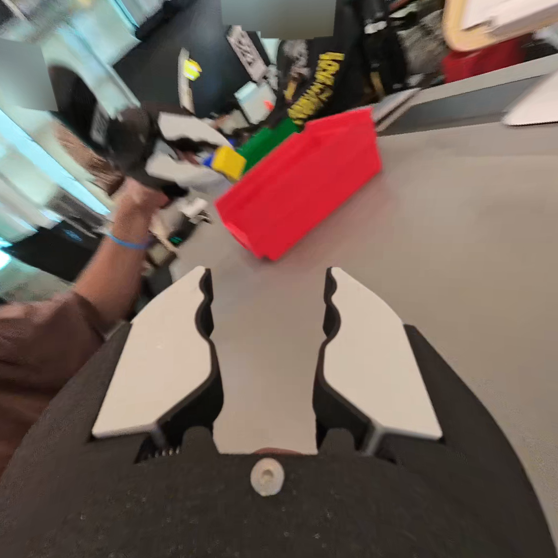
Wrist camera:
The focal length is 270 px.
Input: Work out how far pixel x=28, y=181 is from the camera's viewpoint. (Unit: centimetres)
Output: 408.2 cm
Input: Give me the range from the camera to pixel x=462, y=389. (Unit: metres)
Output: 0.070 m
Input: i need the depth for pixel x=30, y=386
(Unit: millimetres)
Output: 348 mm
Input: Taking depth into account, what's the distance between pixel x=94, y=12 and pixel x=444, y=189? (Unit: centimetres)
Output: 549.1 cm
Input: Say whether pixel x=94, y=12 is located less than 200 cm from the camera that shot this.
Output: no
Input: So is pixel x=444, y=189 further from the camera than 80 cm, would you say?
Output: no
